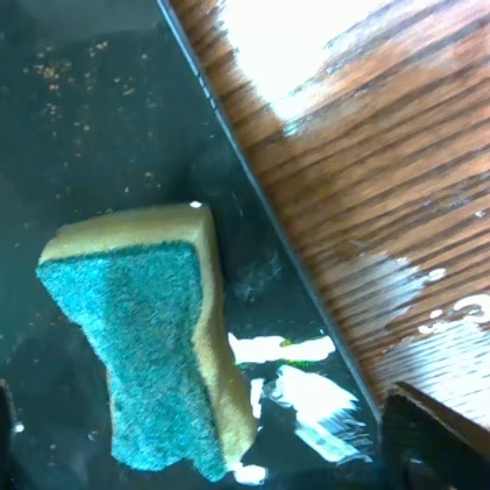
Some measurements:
How far does the hand need to go straight ahead to be even with the sponge near (127, 271)? In inches, please.

1.8 inches

Gripper needs to face the sponge near (127, 271). What's the shift across and up/down? In inches, please.

Left: 0.8 inches and up: 0.3 inches

